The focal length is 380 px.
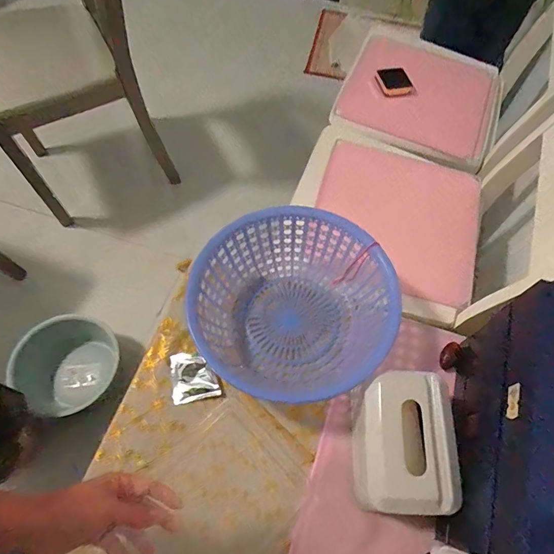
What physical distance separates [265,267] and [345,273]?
14.3 centimetres

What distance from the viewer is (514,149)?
0.750 m

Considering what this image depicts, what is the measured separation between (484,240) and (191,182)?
1.060m

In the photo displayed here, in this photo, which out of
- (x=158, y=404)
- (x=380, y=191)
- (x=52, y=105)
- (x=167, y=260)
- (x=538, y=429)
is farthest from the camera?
(x=167, y=260)

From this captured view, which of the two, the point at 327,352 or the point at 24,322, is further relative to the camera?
the point at 24,322

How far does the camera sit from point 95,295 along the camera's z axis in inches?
50.39

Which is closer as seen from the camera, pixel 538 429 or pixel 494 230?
pixel 538 429

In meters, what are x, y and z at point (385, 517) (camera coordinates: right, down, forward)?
(0.150, 0.332, 0.500)

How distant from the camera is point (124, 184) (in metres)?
1.354

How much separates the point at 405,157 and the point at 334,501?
716 millimetres

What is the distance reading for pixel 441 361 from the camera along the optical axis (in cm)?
60.3

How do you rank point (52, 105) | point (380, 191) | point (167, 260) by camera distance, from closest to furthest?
1. point (380, 191)
2. point (52, 105)
3. point (167, 260)

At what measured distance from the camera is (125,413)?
0.578m

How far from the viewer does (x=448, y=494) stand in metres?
0.443

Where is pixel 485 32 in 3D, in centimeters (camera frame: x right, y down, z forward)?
(62.7, -73.3, 117.7)

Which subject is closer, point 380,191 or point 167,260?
point 380,191

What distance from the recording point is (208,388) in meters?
0.585

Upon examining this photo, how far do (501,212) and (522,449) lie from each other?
789 millimetres

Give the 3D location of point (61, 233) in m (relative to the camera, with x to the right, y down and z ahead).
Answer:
(-0.648, -0.129, 1.196)

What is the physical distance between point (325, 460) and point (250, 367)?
180 millimetres

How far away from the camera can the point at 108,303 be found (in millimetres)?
1298

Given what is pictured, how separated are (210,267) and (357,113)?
0.561 m

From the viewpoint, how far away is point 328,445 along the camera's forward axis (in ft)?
1.822
